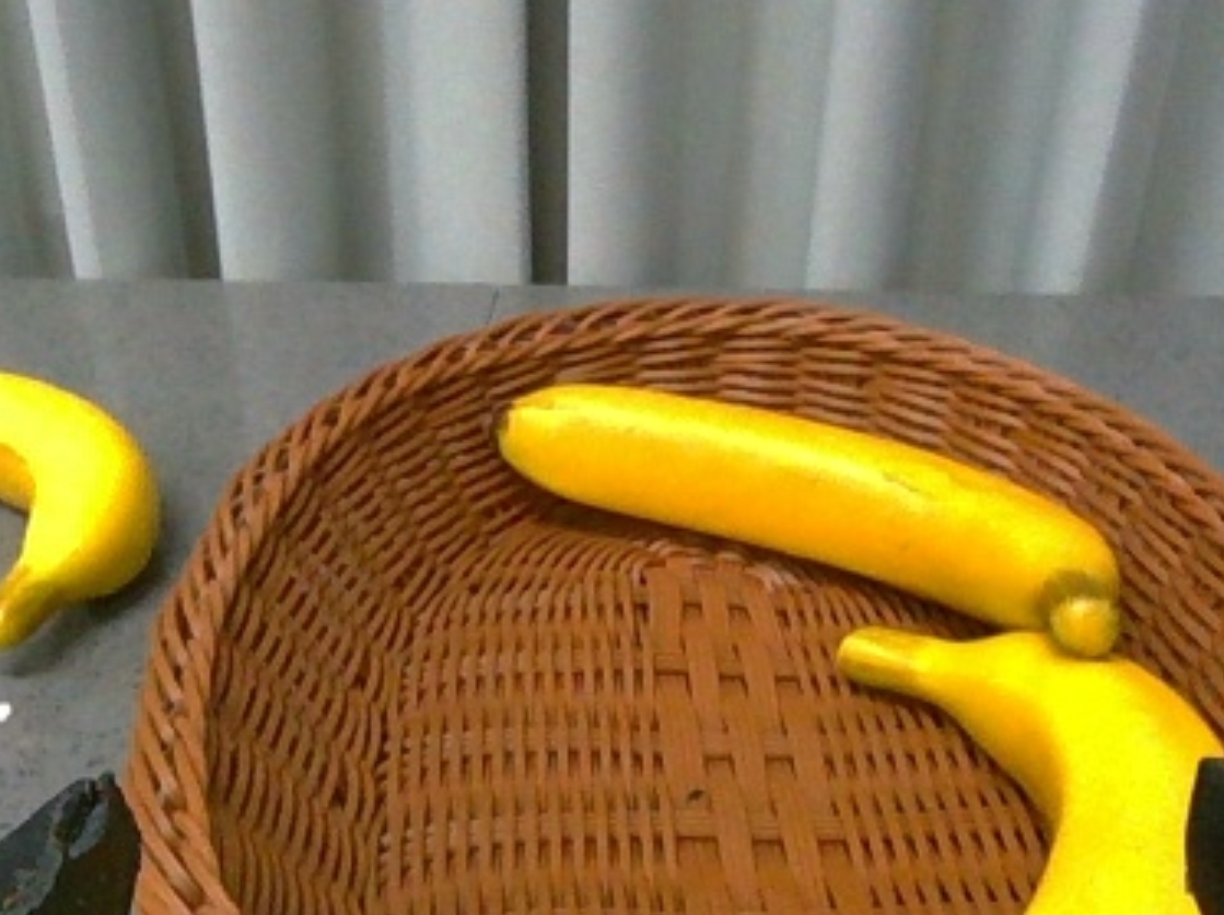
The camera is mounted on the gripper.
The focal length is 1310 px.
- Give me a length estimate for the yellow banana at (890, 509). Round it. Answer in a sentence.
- Judging from the image, the yellow banana at (890, 509) is about 18 centimetres long.
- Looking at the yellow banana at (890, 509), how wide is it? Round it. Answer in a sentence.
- To fit around the yellow banana at (890, 509), the fingers should spread 4 centimetres.
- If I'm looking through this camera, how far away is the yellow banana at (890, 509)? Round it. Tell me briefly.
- The depth at the yellow banana at (890, 509) is 36 centimetres.
